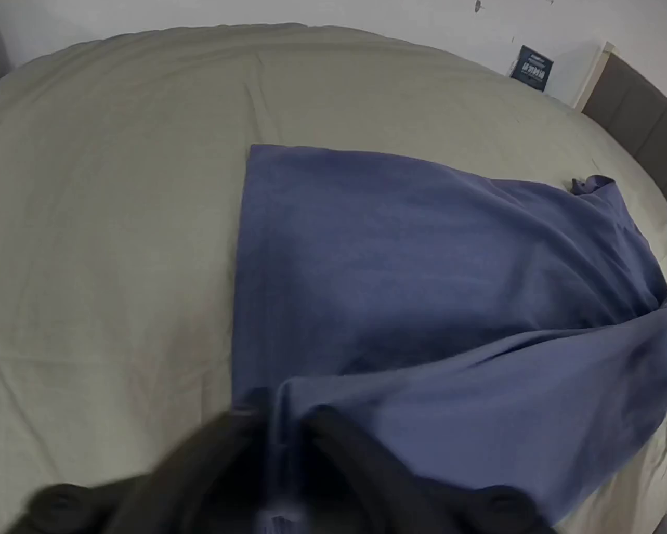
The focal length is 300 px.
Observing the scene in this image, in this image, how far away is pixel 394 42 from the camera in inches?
23.26

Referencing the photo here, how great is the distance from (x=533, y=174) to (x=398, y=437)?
14.57 inches

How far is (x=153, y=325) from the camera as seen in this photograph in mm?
150

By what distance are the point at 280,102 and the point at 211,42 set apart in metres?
0.320

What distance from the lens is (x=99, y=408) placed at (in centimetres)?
11.6

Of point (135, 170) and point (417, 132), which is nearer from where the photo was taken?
point (135, 170)

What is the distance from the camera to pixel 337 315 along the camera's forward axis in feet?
0.552

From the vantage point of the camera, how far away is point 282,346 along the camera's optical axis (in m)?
0.153

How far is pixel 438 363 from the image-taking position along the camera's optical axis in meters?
0.167

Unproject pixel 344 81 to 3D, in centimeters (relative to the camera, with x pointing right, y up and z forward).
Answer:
(2.5, 26.2, 36.9)

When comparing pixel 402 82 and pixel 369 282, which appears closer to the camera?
pixel 369 282

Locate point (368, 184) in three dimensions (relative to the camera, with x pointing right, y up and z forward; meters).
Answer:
(0.030, 0.067, 0.235)

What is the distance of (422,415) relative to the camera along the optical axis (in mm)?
154

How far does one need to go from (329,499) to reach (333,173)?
219 millimetres

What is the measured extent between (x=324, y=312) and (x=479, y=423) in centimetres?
12.5

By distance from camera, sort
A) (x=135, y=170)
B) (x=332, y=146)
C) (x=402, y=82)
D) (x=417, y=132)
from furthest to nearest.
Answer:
(x=402, y=82) → (x=417, y=132) → (x=332, y=146) → (x=135, y=170)

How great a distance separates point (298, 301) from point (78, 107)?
415 millimetres

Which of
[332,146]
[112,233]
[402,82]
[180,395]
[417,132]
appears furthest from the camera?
[402,82]

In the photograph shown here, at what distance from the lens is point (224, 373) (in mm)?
146

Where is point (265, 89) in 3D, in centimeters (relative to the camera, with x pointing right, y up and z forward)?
(-7.8, 22.2, 31.9)

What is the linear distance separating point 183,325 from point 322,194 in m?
0.135

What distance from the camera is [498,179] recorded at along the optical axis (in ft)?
0.974

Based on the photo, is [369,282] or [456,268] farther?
[456,268]
